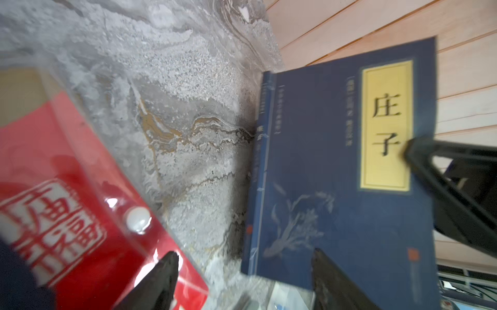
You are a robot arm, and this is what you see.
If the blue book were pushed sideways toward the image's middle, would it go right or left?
left
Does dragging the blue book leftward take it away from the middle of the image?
no
